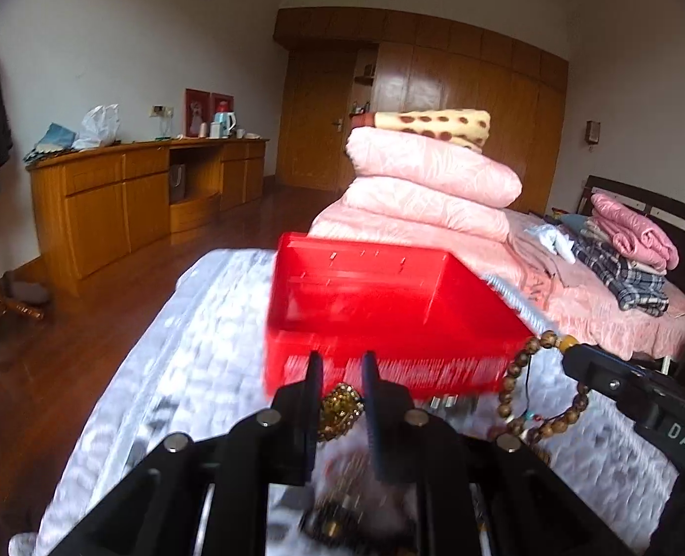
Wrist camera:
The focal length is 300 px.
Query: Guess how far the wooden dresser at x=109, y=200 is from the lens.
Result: Depth: 1163 millimeters.
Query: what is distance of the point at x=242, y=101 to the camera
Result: Roughly 2825 millimeters from the viewpoint.
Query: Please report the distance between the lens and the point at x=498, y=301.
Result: Estimated at 311 millimeters.
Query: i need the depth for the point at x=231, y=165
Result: About 2280 millimeters.
